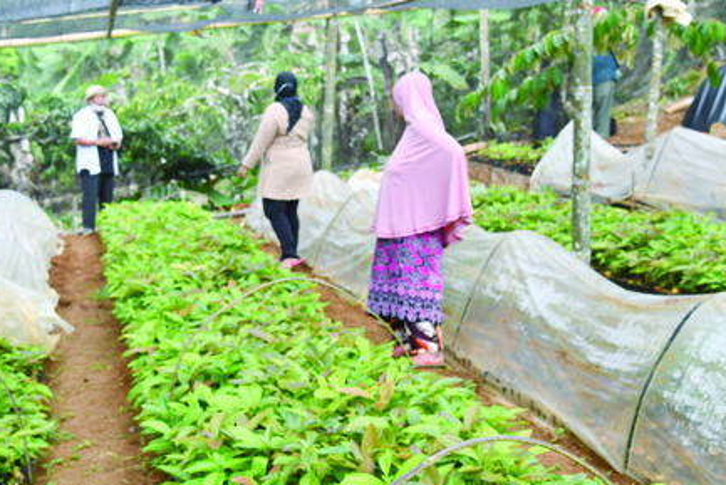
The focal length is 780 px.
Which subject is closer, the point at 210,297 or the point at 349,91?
the point at 210,297

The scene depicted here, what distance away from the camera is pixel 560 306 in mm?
4187

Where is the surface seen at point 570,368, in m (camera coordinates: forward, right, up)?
(3.97, 1.02, -0.63)

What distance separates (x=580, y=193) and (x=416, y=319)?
1314 millimetres

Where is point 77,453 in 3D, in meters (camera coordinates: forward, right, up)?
(3.90, -1.48, -1.10)

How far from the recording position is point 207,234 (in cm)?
714

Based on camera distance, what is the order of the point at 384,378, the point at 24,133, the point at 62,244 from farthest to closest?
the point at 24,133, the point at 62,244, the point at 384,378

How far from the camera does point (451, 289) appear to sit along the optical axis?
5.10 metres

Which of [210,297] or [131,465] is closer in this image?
[131,465]

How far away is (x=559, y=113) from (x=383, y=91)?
344cm

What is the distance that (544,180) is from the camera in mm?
10363

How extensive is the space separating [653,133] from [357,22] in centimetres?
696

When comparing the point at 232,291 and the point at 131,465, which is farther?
the point at 232,291

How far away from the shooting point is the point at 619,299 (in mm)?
3893

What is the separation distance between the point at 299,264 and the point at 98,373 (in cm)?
225

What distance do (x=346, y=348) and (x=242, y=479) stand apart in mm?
1338

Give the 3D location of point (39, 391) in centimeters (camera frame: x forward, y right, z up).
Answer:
(401, -173, -80)

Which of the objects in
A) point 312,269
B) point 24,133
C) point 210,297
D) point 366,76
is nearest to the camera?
point 210,297

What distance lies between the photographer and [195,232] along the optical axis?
7273 millimetres

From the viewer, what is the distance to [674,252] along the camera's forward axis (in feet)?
18.8

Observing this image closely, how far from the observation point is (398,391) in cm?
311

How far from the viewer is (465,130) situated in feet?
55.4

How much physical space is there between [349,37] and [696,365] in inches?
534
